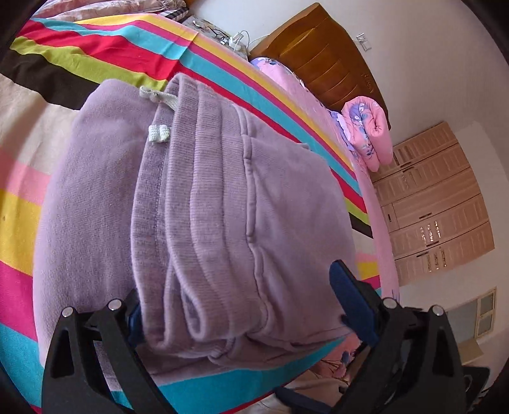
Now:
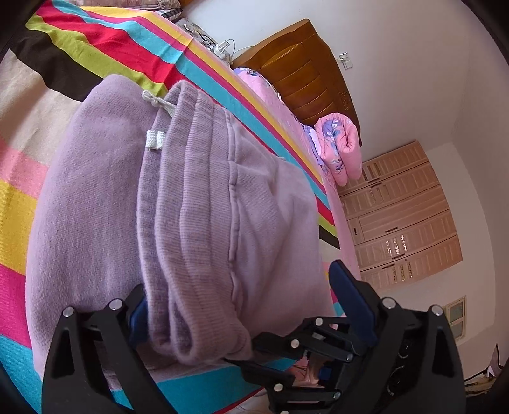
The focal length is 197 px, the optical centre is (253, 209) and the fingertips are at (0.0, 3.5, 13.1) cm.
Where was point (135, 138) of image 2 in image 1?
[132, 137]
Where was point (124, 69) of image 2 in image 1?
[123, 72]
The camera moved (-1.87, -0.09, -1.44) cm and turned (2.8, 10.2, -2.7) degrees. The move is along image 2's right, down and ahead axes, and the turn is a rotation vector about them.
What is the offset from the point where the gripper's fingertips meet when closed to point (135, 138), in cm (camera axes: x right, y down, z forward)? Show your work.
Same point in image 1: (132, 137)
Lens distortion: too large to triangulate
Depth by eye ≈ 11.3 cm
Right of the camera ≈ -8.3 cm
Down from the camera ≈ -5.0 cm
Offset = (right, down, depth) − fingertips = (-8.3, -5.0, 11.3) − (0.0, 3.5, 13.1) = (-8.3, -8.5, -1.8) cm
Would closing now pinch that exact spot? no
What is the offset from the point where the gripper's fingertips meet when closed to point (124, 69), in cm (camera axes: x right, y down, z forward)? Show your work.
Same point in image 1: (123, 72)
Lens distortion: large, but it mostly cancels out here
With the camera's turn undone = (123, 72) rotated by (-2.8, -10.2, 2.7) degrees = (79, 60)
Disparity in x = 79 − 124 = -45 px
Pixels from centre = 79 − 253 = -174 px
Depth = (focal length × move right − pixels from centre × move ahead) / disparity = (197 × (-1.87) − (-174) × (-1.44)) / (-45) = (-368.39 − 250.56) / (-45) = -618.95 / (-45) = 13.8 cm
Right of the camera ≈ -14.2 cm
Down from the camera ≈ -15.4 cm
Offset = (right, down, depth) − fingertips = (-14.2, -15.4, 13.8) − (0.0, 3.5, 13.1) = (-14.2, -18.9, 0.7) cm
Would closing now pinch that exact spot? no
